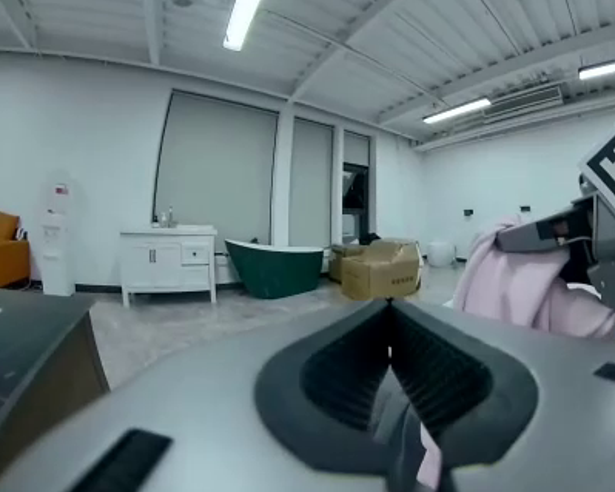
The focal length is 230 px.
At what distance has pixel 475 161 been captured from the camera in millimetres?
3417

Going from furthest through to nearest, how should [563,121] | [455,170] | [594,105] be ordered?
[455,170]
[563,121]
[594,105]

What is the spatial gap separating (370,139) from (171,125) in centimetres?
332.5

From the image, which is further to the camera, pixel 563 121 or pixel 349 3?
pixel 563 121

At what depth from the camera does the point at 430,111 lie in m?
3.02

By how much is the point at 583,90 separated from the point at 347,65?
12.291ft

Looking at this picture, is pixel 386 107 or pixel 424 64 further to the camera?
pixel 386 107

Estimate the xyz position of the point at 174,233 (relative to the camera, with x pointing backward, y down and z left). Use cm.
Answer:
(-255.0, -8.1, 143.1)

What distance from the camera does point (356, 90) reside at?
2.90 m

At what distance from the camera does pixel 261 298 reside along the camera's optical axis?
2.98 m

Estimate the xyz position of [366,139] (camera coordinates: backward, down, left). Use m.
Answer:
(-4.118, -2.067, -1.073)

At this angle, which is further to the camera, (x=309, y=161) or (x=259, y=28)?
(x=309, y=161)

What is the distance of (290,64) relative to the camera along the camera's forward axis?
2.48 meters

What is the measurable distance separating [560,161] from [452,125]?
214.7 centimetres

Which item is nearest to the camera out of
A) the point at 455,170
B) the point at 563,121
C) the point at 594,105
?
the point at 594,105

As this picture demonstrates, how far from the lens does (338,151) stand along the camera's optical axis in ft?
12.42

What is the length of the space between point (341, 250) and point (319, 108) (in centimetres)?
240.2

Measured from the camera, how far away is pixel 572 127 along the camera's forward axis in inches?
66.90

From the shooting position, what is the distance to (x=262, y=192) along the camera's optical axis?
3479 millimetres

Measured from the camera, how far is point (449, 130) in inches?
142.12

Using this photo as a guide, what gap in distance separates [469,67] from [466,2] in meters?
1.09

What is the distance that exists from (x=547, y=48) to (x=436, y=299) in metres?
3.27

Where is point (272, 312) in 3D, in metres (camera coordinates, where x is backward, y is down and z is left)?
(-2.544, 0.683, 0.375)
